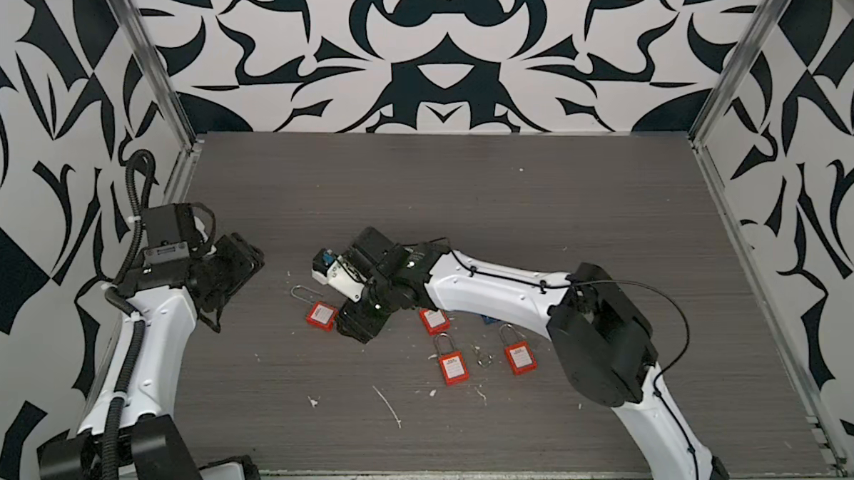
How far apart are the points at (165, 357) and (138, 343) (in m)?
0.03
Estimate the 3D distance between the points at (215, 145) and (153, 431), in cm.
92.4
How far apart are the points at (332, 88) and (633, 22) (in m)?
0.64
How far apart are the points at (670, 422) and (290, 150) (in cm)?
94.7
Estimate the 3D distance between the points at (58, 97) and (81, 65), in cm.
8.9
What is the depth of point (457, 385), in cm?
87.7
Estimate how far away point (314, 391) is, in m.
0.87
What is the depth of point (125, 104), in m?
1.05
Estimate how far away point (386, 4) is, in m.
1.05
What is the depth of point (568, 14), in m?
1.07
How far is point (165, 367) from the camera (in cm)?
49.7
